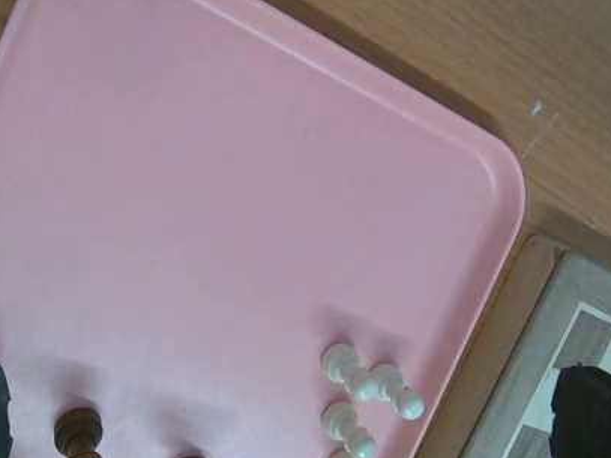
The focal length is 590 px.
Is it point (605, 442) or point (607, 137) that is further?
point (607, 137)

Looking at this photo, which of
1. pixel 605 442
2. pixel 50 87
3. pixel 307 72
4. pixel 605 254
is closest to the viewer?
pixel 605 442

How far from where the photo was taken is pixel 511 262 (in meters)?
0.291

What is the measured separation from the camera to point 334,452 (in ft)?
0.898

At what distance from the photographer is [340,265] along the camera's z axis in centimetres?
24.9

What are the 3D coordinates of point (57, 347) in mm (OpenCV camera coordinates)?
(-88, 42, 207)

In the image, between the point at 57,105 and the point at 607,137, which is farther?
the point at 607,137

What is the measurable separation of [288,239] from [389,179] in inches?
1.97

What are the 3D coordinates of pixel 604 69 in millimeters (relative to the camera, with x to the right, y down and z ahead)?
(145, -77, 285)

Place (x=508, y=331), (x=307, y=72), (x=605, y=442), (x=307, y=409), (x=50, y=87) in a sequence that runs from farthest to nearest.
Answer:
(x=508, y=331), (x=307, y=409), (x=307, y=72), (x=50, y=87), (x=605, y=442)

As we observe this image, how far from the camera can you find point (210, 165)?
214 mm

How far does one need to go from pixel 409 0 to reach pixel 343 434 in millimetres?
184

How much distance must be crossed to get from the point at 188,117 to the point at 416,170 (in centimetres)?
10.1

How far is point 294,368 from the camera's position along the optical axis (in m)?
0.253

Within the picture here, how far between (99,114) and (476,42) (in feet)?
0.524

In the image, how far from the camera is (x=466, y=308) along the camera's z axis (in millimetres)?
275

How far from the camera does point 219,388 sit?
24.0 centimetres

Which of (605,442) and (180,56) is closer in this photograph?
(605,442)

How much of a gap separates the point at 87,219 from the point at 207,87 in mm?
62

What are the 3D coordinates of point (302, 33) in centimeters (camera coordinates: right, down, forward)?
(-0.1, -7.0, 20.6)

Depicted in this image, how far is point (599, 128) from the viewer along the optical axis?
29.4 cm

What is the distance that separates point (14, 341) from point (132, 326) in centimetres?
4.1

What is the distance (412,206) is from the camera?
0.839 feet
